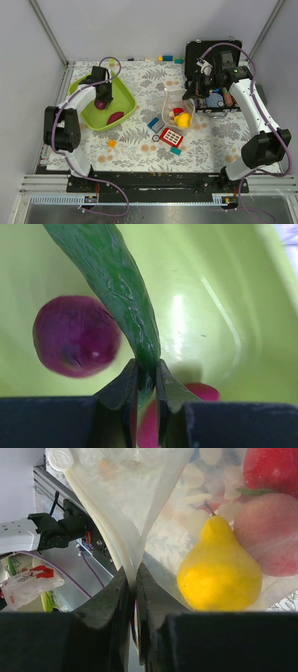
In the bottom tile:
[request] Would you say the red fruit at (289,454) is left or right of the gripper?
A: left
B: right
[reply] B
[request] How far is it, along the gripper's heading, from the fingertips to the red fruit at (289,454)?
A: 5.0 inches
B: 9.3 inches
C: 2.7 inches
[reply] A
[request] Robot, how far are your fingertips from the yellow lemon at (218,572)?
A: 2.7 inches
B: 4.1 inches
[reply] B
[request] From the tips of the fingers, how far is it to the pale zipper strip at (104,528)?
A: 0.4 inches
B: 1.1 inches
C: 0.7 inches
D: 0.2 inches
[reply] B
